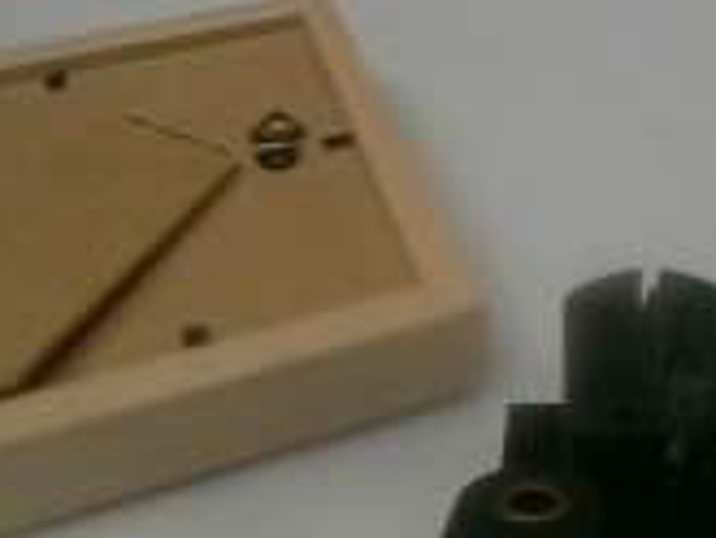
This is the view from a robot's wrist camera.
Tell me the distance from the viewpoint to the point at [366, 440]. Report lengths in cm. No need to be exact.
It's 19 centimetres away.
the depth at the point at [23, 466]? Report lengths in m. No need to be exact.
It's roughly 0.17 metres from the lens.
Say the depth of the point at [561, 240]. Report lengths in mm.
Estimated at 221 millimetres.
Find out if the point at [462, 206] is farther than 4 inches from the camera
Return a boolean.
true
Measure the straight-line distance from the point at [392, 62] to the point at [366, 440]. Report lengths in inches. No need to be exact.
My estimate is 5 inches.
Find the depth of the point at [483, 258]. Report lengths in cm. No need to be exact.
Looks like 22 centimetres.
